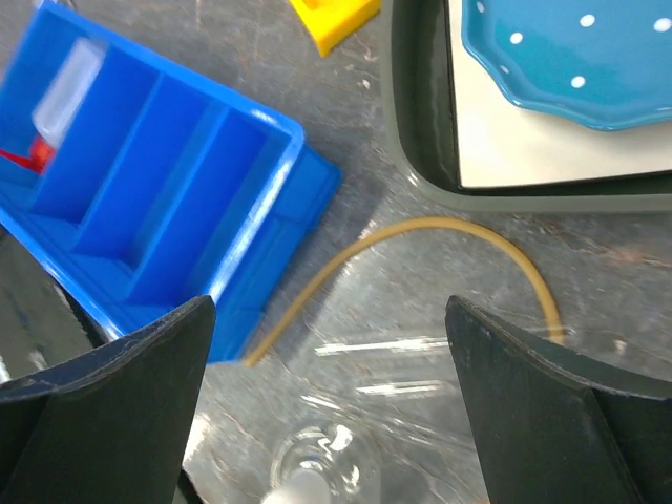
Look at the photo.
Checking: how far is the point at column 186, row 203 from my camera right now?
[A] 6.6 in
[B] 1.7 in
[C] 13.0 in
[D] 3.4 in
C

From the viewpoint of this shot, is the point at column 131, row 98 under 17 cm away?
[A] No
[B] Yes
A

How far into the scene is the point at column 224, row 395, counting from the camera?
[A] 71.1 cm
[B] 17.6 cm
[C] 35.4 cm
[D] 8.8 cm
C

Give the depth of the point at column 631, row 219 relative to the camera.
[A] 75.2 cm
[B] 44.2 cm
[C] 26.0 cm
C

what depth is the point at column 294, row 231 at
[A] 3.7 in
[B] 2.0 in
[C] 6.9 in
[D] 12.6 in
D

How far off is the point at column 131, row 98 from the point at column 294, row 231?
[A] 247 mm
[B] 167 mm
A

